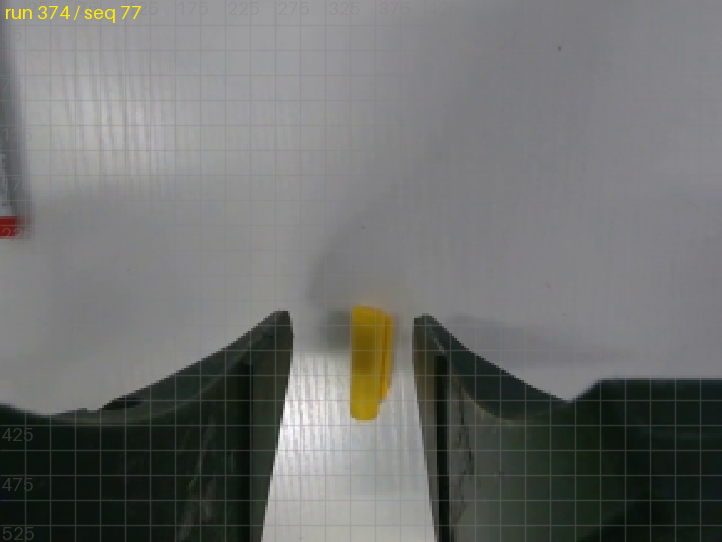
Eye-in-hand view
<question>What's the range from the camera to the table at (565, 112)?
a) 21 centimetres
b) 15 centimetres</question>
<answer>b) 15 centimetres</answer>
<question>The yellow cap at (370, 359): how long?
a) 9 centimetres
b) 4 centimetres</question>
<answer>b) 4 centimetres</answer>
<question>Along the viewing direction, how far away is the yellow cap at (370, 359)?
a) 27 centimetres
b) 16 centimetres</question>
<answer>b) 16 centimetres</answer>
